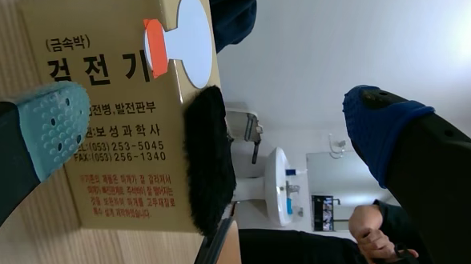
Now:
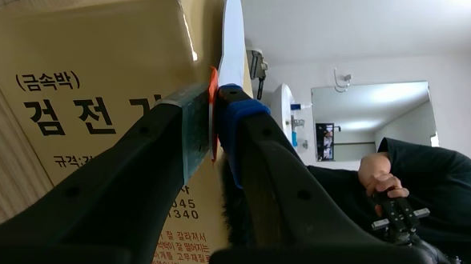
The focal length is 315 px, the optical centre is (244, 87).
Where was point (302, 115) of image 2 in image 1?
[297, 181]
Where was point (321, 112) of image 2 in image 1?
[318, 182]
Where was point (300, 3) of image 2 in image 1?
[293, 68]
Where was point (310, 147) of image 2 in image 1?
[305, 215]
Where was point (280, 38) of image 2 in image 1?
[275, 102]
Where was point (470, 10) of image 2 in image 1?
[452, 78]
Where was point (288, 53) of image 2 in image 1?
[283, 117]
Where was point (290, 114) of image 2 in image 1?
[285, 179]
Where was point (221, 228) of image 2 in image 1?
[182, 167]
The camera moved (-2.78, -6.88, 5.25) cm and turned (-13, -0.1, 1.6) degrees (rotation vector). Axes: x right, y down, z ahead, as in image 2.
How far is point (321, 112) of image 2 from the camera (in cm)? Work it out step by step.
Match in image 1: (318, 182)
Lens distortion: small
With the camera's turn undone = (318, 182) rotated by (13, 0.1, -1.6) degrees = (317, 106)
Disparity in y = 106 − 112 = -6 px, too small to triangulate
Depth ≈ 276.9 cm
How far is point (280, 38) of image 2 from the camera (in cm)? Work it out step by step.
Match in image 1: (275, 102)
Lens distortion: small
With the camera's turn undone = (275, 102) rotated by (13, 0.1, -1.6) degrees = (275, 29)
Disparity in y = 29 − 38 = -9 px, too small to triangulate
Depth ≈ 215.1 cm
